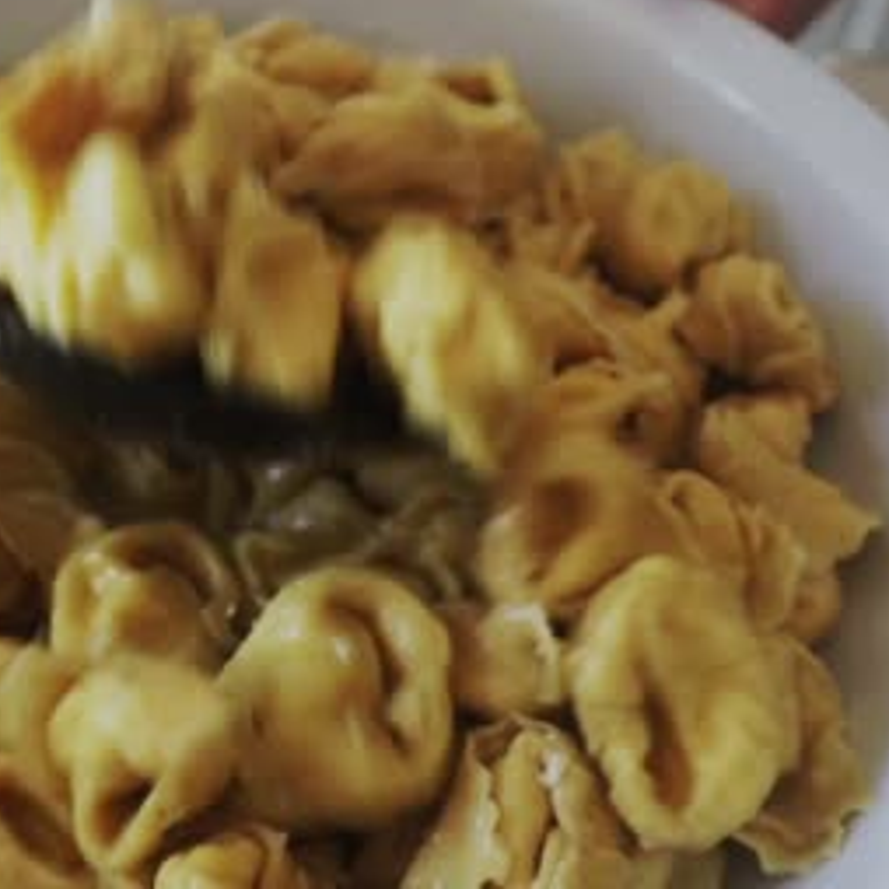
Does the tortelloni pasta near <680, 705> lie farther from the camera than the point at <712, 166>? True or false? False
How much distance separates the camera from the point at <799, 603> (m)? 0.433
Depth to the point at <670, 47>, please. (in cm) 47.9
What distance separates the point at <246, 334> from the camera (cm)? 39.3
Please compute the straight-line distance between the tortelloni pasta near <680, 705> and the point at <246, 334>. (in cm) 8.0
